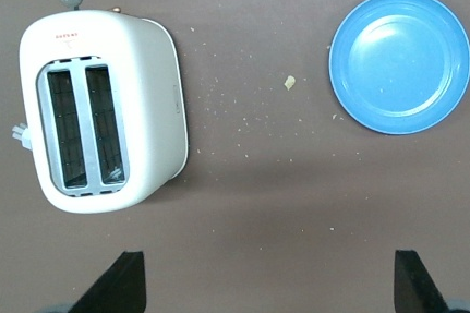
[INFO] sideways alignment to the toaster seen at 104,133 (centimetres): 20.3 left
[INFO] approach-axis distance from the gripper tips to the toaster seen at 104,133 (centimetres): 29.9
